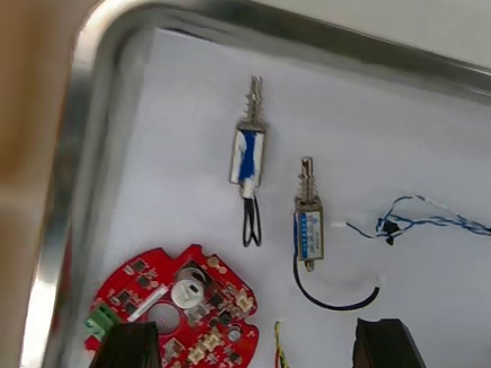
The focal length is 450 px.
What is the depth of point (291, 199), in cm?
24.0
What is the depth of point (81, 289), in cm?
23.5
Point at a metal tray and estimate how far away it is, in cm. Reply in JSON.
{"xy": [85, 183], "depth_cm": 21.3}
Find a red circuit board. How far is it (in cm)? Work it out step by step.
Location: (208, 348)
Edge pixels: (111, 275), (248, 365)
Apparent size = sqrt((248 - 111)^2 + (365 - 275)^2) = 164 px
True size: about 9.1 cm
Depth = focal length * true size / apparent size = 450 * 9.1 / 164 = 25.0 cm
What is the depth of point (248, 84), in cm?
22.2
